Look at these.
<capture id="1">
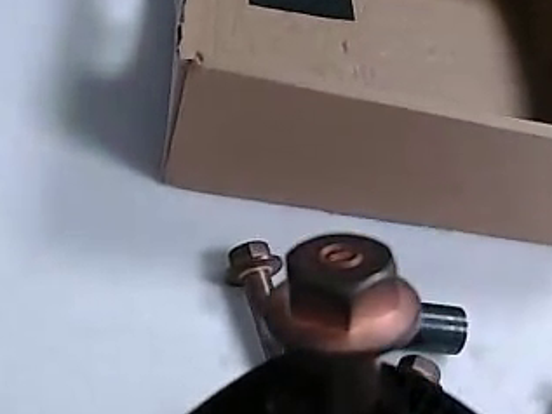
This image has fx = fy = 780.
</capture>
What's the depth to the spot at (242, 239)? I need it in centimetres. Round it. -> 29 cm
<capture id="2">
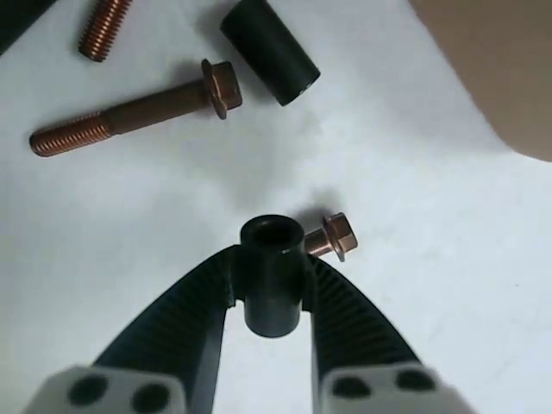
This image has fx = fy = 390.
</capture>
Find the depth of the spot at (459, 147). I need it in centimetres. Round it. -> 15 cm
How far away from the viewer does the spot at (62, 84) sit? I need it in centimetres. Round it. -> 13 cm
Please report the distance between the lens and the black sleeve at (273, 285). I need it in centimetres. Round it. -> 11 cm
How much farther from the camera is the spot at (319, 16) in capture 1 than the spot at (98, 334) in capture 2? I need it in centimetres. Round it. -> 21 cm
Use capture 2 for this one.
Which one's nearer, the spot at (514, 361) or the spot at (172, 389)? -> the spot at (172, 389)
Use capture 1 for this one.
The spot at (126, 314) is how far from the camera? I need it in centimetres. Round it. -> 26 cm
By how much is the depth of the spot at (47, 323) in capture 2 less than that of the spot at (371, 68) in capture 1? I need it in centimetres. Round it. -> 20 cm
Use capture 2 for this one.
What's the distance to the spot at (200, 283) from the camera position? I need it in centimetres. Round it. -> 11 cm
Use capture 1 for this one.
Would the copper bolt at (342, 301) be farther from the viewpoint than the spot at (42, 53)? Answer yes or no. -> no
